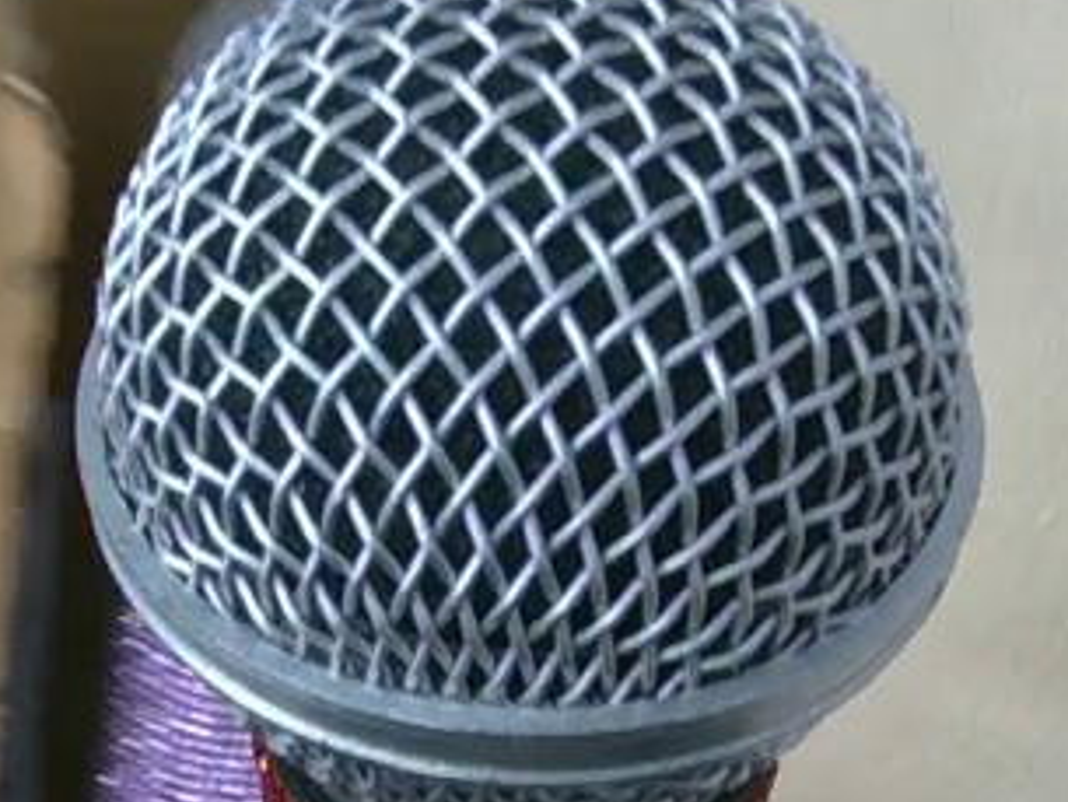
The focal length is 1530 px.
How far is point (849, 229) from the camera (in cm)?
7.2
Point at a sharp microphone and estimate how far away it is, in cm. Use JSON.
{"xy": [537, 425], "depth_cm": 6.9}
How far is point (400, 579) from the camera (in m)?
0.072
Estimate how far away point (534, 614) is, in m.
0.072
